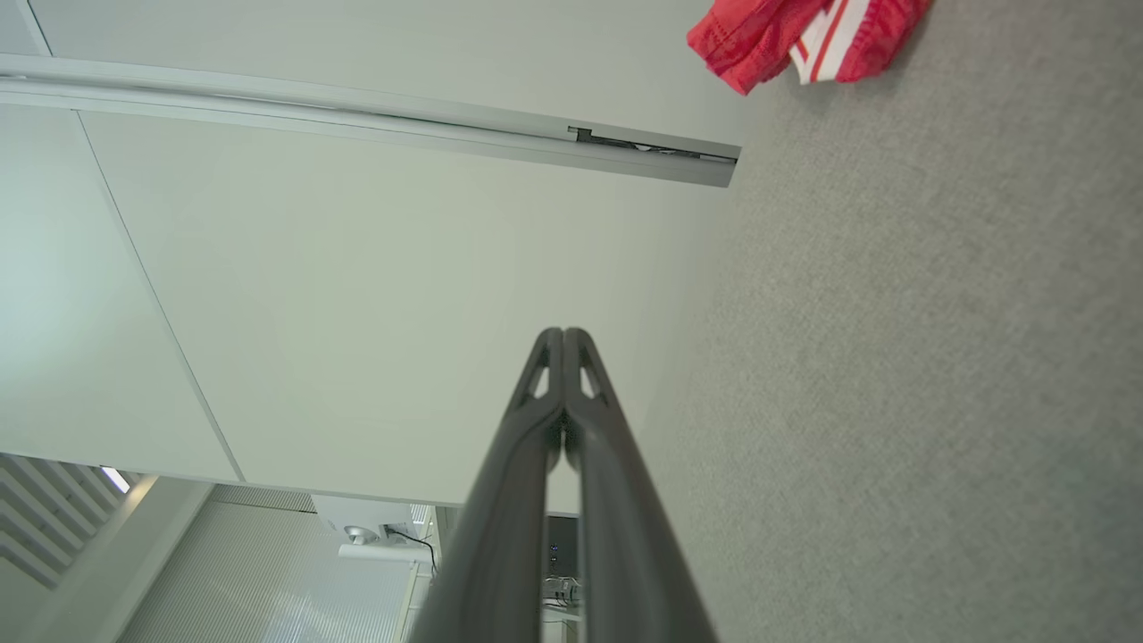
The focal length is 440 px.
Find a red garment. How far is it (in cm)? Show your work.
Location: (843, 37)
Edges: (691, 47), (900, 47)
Span in pixels = 900 - 691 = 209 px
Actual span ~ 9.7 cm
Depth = focal length * actual span / span in pixels = 440 * 9.7 / 209 = 20.4 cm
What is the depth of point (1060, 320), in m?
0.121
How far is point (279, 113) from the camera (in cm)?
63.8
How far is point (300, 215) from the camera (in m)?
0.729
